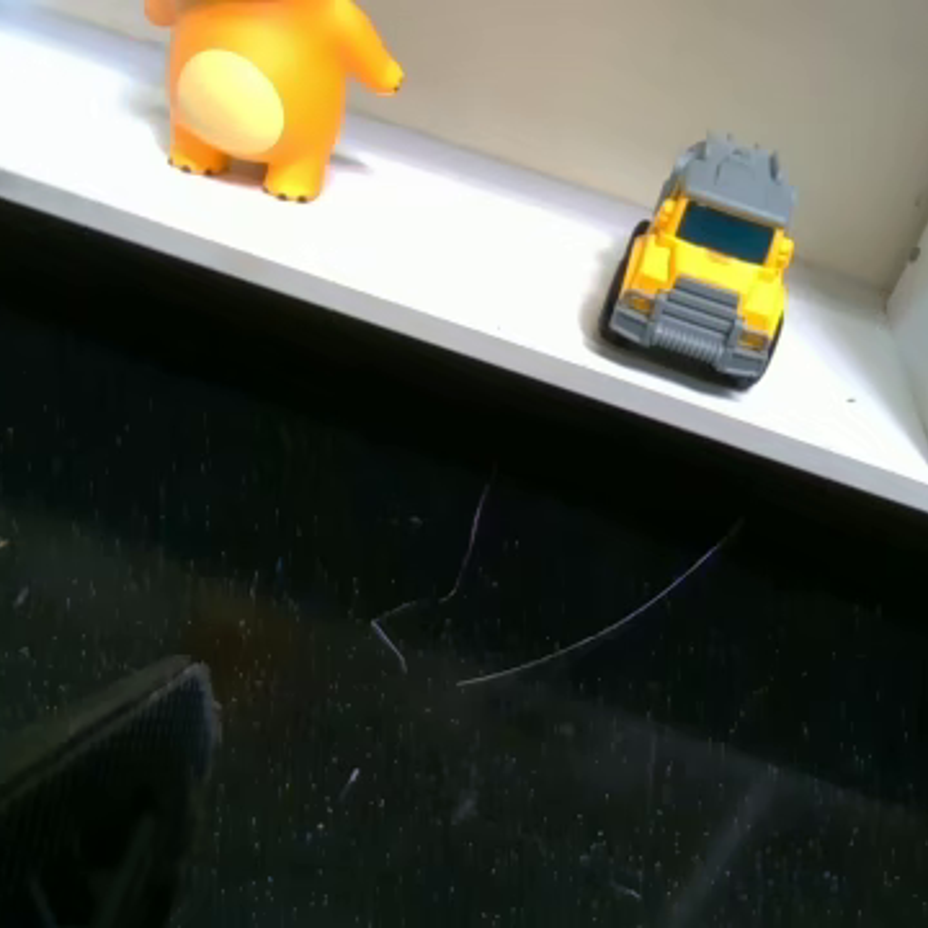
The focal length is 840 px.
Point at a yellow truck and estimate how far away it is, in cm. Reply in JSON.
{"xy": [694, 300], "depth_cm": 28.3}
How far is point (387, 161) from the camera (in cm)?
41.4
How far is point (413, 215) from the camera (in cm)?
36.9
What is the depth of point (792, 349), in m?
0.36
